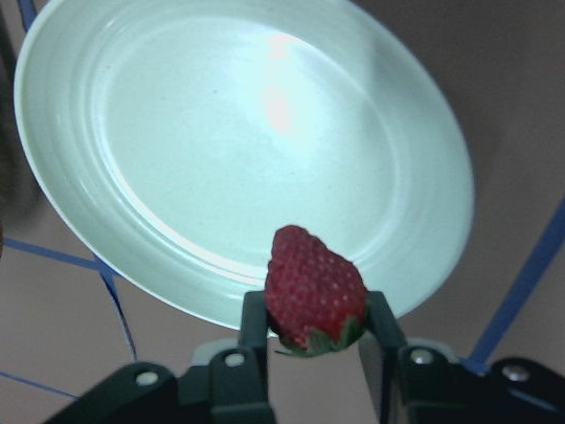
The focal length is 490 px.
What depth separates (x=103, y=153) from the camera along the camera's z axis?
0.773 ft

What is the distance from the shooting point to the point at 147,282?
0.272m

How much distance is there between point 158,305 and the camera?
13.11 inches

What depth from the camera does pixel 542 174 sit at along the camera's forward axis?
0.634 ft

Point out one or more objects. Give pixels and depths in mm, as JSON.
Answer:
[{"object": "plate", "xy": [199, 138], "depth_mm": 220}]

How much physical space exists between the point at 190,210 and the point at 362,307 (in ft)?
0.440

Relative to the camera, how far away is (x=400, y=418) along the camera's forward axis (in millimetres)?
104

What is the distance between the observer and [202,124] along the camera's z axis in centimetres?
21.4

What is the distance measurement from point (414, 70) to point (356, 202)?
0.078 m

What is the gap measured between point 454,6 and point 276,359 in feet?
0.831

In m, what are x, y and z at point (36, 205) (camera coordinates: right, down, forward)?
(-0.149, -0.004, 0.294)

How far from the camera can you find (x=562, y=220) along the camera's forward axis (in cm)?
20.5

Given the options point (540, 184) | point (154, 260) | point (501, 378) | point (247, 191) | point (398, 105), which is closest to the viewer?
point (501, 378)

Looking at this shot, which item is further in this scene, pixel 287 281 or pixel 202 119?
pixel 202 119

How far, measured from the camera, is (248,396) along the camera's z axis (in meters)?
0.096

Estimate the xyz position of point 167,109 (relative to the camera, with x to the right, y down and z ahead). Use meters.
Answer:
(-0.050, -0.045, 0.213)

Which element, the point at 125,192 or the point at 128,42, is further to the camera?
the point at 125,192

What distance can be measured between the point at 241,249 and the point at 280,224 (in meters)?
0.032
